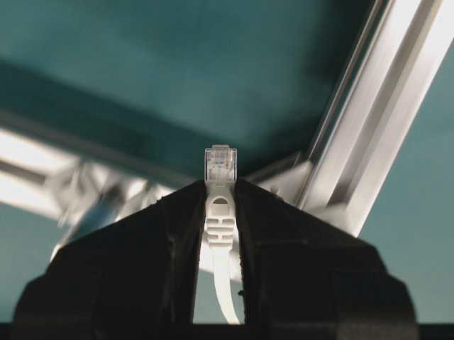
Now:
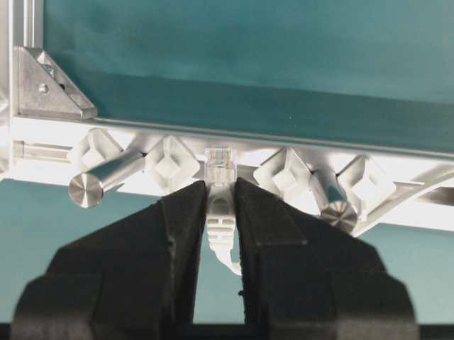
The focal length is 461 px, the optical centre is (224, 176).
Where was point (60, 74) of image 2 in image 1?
out of view
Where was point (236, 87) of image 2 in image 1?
out of view
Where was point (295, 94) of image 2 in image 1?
out of view
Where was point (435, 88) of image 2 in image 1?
[78, 79]
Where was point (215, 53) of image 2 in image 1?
out of view
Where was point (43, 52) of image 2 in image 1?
out of view
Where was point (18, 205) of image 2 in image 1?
out of view
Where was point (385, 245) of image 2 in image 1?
[21, 214]
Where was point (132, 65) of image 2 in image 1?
out of view
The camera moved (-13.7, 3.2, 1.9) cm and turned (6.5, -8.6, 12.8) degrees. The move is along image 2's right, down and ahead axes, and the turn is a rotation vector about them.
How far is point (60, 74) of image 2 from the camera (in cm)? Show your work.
In image 1: out of view, so can't triangulate
Estimated depth ≈ 22.2 cm
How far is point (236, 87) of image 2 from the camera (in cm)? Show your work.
In image 1: out of view, so can't triangulate
Estimated depth ≈ 22.0 cm
